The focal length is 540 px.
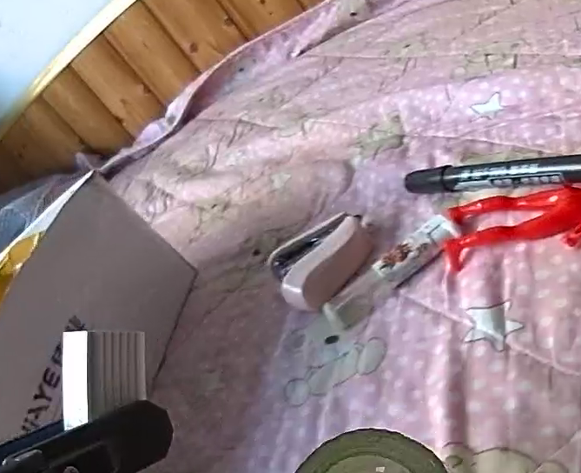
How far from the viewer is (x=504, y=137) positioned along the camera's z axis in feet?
1.024

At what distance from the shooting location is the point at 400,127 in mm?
397

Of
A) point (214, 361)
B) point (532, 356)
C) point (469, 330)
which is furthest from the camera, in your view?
point (214, 361)

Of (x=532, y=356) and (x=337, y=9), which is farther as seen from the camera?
(x=337, y=9)

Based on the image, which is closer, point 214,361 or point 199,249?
point 214,361

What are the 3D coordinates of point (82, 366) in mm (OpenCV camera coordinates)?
(-70, 38, 165)

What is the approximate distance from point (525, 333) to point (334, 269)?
12.1cm

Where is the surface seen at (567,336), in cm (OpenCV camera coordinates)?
(10.9, 3.7, 19.0)

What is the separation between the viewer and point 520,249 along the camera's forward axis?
238mm

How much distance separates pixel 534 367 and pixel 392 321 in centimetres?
8.2

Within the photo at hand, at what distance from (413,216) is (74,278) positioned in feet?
0.729

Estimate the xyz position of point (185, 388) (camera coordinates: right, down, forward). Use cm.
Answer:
(-7.1, 9.4, 33.5)

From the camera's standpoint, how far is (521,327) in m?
0.208

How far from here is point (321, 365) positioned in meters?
0.268

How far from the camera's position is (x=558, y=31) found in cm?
37.7

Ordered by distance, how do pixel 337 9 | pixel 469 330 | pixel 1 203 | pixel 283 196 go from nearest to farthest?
pixel 469 330 < pixel 283 196 < pixel 337 9 < pixel 1 203

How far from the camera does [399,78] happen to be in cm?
47.4

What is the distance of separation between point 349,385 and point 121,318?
0.618ft

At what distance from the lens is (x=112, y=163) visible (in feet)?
2.822

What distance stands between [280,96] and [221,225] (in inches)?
8.22

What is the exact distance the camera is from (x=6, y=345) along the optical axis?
285 millimetres

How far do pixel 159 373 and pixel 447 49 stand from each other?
0.368m

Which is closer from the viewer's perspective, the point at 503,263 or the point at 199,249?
the point at 503,263
